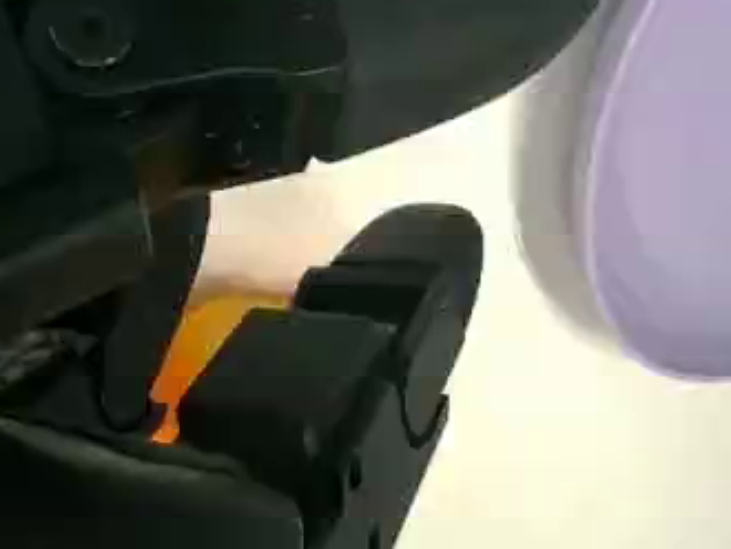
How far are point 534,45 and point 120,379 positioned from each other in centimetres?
6.9

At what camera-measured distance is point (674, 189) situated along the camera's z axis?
28.8 cm

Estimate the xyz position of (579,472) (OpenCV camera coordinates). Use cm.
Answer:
(8.6, 8.1, 35.4)

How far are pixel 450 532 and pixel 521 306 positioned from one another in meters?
0.103

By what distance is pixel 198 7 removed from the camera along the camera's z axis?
2.99 inches

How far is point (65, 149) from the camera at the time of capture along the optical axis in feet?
0.227

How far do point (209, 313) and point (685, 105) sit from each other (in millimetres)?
159

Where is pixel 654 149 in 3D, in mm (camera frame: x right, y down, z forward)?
(89, -39, 276)

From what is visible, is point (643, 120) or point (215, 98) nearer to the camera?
point (215, 98)

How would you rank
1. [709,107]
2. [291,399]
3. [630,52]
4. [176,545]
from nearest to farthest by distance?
[176,545]
[291,399]
[630,52]
[709,107]

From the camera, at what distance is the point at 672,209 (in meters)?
0.291

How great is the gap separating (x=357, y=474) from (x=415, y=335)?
23 mm

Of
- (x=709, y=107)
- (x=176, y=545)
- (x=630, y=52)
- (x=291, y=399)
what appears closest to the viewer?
(x=176, y=545)

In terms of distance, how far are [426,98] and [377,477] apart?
0.043 metres

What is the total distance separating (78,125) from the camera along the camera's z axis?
7.1 centimetres

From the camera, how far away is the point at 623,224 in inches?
11.03

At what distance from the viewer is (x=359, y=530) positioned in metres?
0.098

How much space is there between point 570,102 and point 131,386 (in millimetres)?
180

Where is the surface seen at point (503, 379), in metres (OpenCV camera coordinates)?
(0.048, 0.037, 0.307)

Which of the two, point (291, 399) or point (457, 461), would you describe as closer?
point (291, 399)

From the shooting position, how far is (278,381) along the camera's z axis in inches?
3.91

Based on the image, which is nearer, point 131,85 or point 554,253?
point 131,85

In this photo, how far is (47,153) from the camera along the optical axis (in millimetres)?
68
